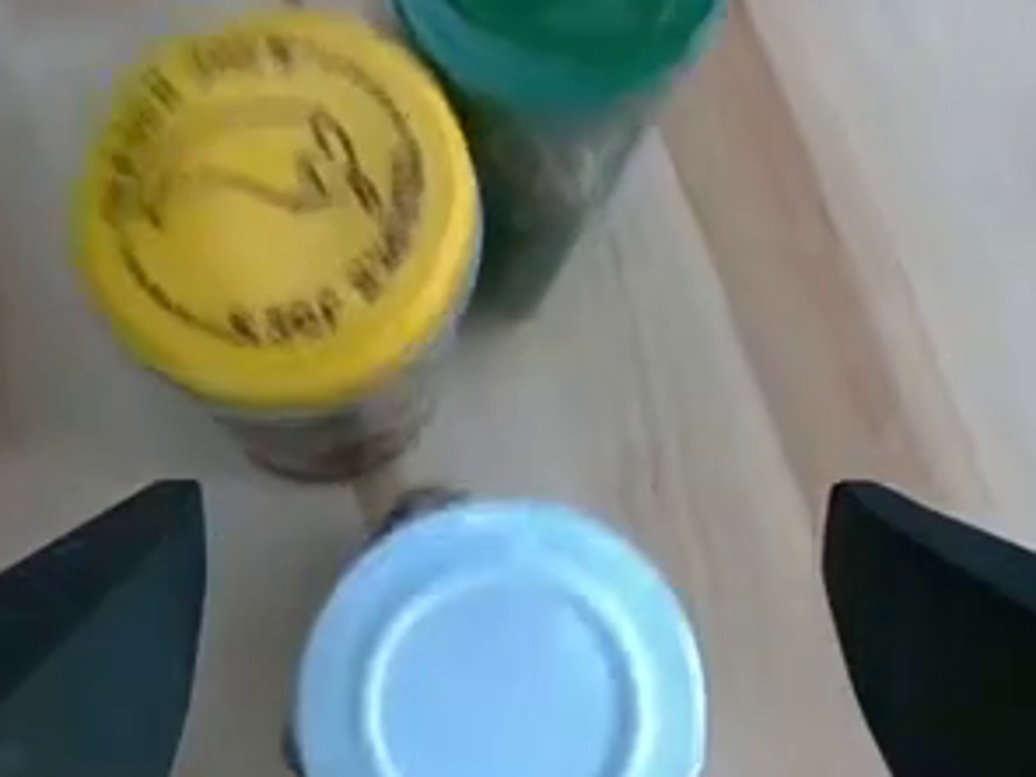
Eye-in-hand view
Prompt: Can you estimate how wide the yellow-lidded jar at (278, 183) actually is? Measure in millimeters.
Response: 49

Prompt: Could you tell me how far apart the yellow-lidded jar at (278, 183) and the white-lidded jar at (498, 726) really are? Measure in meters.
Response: 0.066

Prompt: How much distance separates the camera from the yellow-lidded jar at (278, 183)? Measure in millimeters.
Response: 134

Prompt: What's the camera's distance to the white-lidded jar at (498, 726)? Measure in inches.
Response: 4.8

